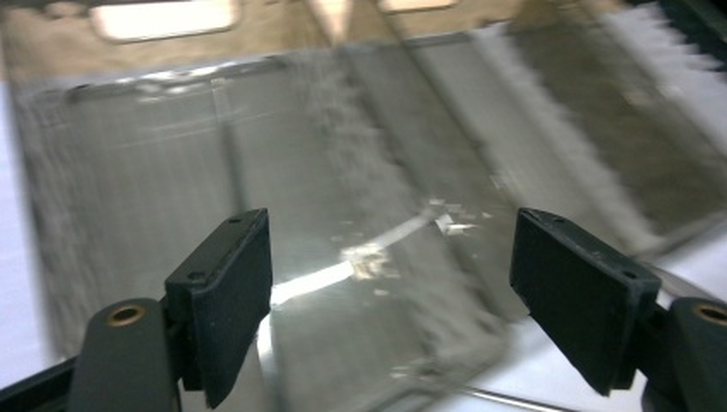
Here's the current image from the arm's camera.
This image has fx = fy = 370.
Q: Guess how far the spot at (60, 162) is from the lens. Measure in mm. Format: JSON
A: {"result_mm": 185}
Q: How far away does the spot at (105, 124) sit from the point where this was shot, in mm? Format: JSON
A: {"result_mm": 239}
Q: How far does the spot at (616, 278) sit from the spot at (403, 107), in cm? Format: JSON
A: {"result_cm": 20.3}
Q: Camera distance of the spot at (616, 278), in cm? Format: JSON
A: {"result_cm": 6.6}
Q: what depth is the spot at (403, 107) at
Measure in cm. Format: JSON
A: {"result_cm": 25.1}
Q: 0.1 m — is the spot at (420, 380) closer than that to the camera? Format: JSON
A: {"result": false}
